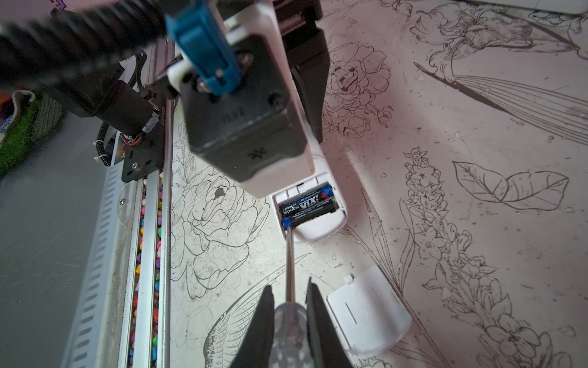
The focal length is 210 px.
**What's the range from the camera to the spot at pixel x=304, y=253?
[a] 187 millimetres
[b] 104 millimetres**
a

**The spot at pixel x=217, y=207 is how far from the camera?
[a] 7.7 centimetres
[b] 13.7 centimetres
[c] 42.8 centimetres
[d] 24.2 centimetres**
d

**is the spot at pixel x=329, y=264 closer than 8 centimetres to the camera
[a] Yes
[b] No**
b

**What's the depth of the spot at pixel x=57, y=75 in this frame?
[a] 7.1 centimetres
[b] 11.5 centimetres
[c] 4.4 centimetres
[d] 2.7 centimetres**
c

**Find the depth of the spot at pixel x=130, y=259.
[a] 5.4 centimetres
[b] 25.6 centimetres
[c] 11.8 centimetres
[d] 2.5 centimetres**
b

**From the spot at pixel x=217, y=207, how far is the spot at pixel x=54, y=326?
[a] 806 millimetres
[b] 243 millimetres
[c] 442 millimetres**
b

